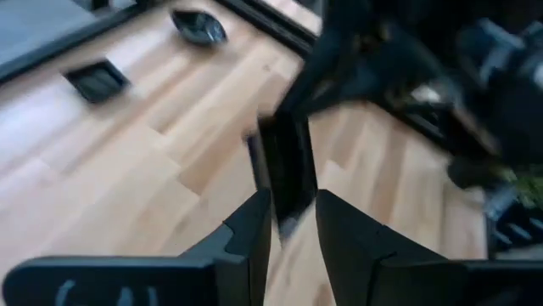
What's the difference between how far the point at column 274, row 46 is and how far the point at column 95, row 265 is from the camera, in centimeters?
53.5 cm

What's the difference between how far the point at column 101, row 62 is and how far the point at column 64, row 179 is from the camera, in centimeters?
8.1 cm

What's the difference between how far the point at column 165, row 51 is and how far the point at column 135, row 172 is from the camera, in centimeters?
12.0 cm

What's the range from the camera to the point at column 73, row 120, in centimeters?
34.5 cm

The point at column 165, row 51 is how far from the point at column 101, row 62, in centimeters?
10.3 cm

